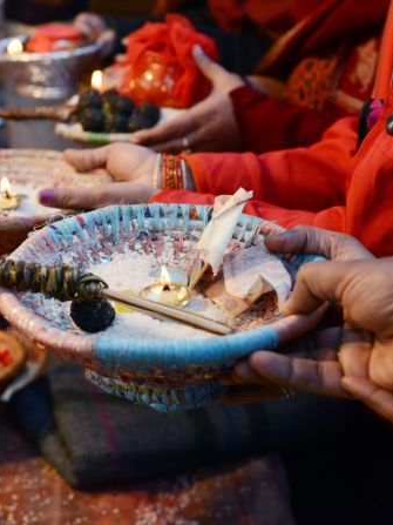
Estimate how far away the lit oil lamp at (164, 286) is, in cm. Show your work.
Endpoints: (142, 288), (185, 305)
Real span ~ 5.6 cm
Span in the image = sqrt((185 - 142)**2 + (305 - 288)**2) = 46 px
Focal length ~ 720 px
Distance = focal length * real span / span in the image = 720 * 5.6 / 46 = 87.7 cm
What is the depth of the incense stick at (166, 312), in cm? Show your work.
Endpoints: (101, 290), (233, 332)
Real span ~ 15.1 cm
Span in the image = sqrt((233 - 101)**2 + (332 - 290)**2) = 139 px
Distance = focal length * real span / span in the image = 720 * 15.1 / 139 = 78.2 cm
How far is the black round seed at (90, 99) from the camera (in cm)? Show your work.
Endpoints: (77, 102), (103, 102)
Real span ~ 5.3 cm
Span in the image = 103 - 77 = 26 px
Distance = focal length * real span / span in the image = 720 * 5.3 / 26 = 146.8 cm
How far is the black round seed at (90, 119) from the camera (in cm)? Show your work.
Endpoints: (78, 119), (105, 119)
Real span ~ 5.4 cm
Span in the image = 105 - 78 = 27 px
Distance = focal length * real span / span in the image = 720 * 5.4 / 27 = 144.0 cm
